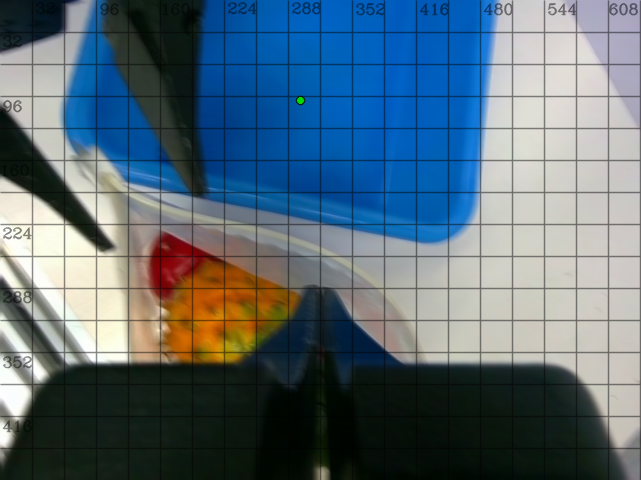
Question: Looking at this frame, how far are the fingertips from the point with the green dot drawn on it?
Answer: Roughly 32.3 cm

